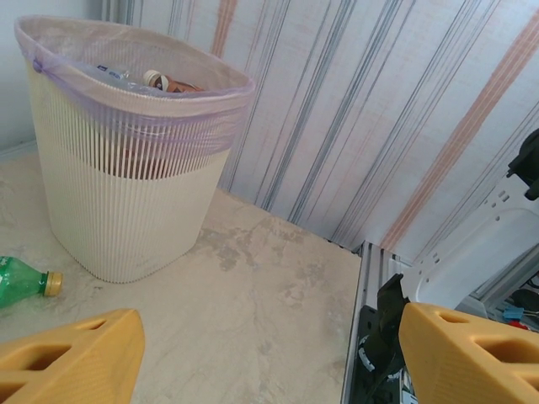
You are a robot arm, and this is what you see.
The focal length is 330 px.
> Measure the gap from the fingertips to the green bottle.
~429 mm.
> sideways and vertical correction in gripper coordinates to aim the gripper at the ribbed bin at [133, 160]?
Left: 147 mm / down: 45 mm.
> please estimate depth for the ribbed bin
~355 mm.
